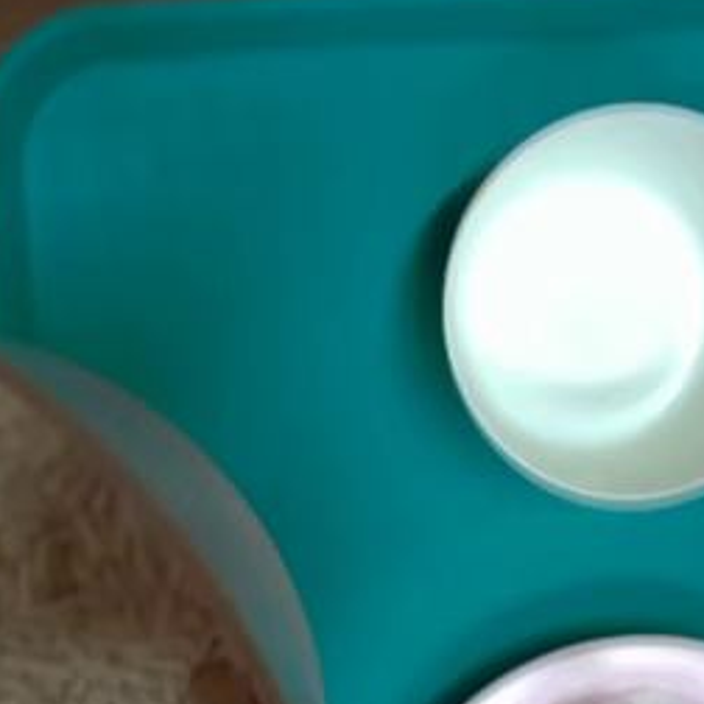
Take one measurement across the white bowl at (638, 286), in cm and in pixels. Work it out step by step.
Real size ≈ 12.0 cm
Edge pixels: (634, 104), (634, 504)
Apparent size = 504 − 104 = 400 px
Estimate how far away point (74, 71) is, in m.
0.30
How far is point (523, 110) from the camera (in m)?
0.31
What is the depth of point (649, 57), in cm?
31.3
